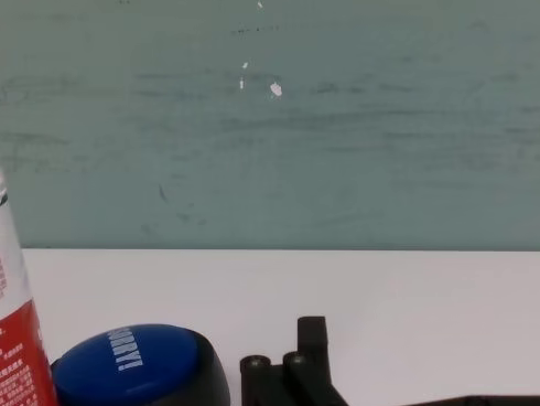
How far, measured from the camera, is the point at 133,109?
1.723 feet

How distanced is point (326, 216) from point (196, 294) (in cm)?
11.7

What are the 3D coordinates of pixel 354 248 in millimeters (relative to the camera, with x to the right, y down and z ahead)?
(64, 35, 506)

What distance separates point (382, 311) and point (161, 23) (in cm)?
26.3

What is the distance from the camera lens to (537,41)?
426mm

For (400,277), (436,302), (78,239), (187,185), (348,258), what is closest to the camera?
(436,302)

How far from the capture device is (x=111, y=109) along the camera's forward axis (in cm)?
53.1

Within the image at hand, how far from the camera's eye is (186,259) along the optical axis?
521mm

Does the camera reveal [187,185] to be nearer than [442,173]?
No

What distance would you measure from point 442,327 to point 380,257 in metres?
0.11

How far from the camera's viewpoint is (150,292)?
1.536 ft

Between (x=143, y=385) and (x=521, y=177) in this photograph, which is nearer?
(x=143, y=385)

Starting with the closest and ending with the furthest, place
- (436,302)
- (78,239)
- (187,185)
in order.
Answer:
(436,302) → (187,185) → (78,239)

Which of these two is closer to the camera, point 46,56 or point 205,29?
point 205,29

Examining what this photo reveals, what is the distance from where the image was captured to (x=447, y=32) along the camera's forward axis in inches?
17.29

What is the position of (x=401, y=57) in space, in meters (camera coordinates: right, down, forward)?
(0.089, -0.097, 0.453)

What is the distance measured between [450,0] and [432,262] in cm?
17.4

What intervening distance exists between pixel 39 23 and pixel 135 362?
33.5 cm

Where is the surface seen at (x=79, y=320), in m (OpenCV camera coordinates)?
(-0.124, 0.077, 0.438)

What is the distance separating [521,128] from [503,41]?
5.8 centimetres

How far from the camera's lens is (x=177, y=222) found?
0.55m

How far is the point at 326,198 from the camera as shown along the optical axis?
49.9cm

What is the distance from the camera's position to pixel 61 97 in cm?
54.1
